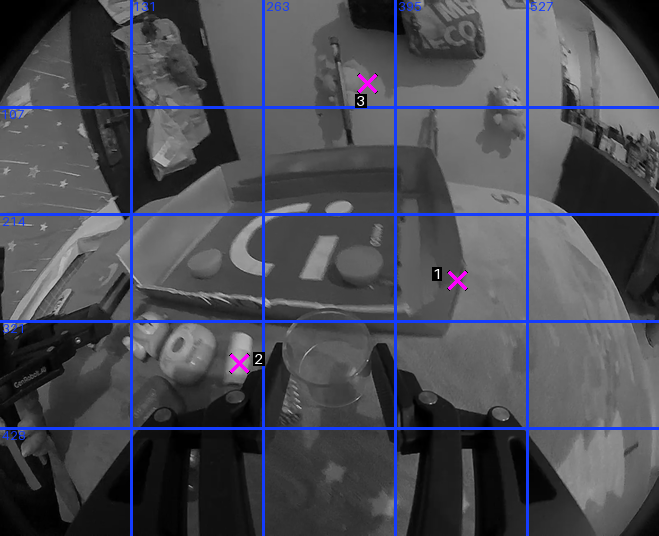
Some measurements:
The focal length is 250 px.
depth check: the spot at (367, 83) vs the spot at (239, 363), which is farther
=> the spot at (367, 83)
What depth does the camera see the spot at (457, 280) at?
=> 12.2 centimeters
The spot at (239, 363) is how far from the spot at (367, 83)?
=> 119.5 centimeters
